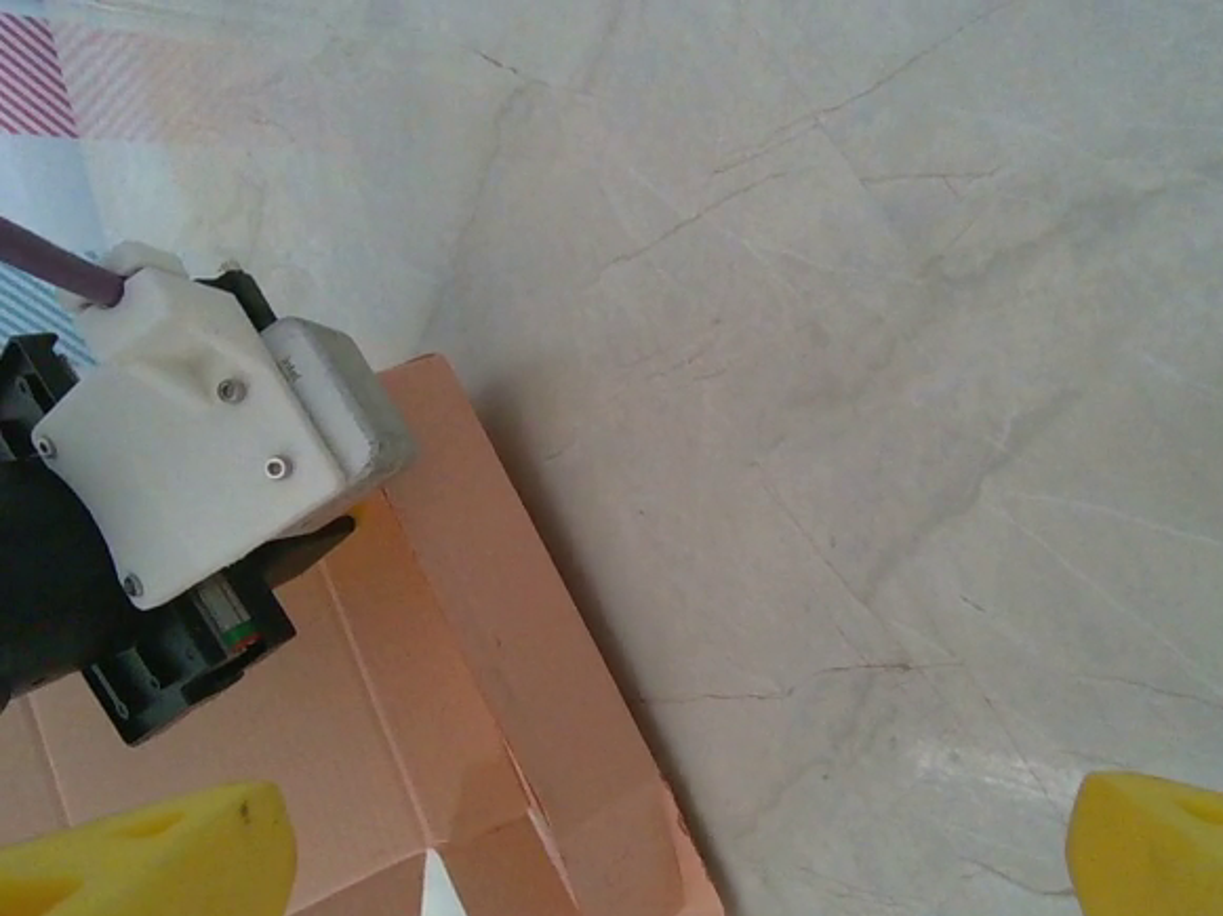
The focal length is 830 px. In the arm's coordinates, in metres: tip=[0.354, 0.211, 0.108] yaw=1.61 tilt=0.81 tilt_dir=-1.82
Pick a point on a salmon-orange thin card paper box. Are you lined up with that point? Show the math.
Salmon-orange thin card paper box: at (443, 710)
Going straight down, the gripper lands at: (1029, 600)
Offset right in the image ≈ -0.191 m
Offset up in the image ≈ -0.085 m
Image right, in the arm's axes = (cos(yaw), sin(yaw)) = (cos(1.61), sin(1.61)) = (-0.039, 0.999)
Image up, in the arm's axes = (-sin(yaw), cos(yaw)) = (-0.999, -0.039)
Move = offset right × image right + offset up × image up = -0.191 × (-0.039, 0.999) + (-0.085) × (-0.999, -0.039) = (0.092, -0.187) m
New position = tip + move = (0.354, 0.211) + (0.092, -0.187) = (0.446, 0.024) m
Length of the move = √(0.092² + (-0.187)²) = 0.208 m
Lined up (within 0.02 m)? 0.208 ≥ 0.02, so no
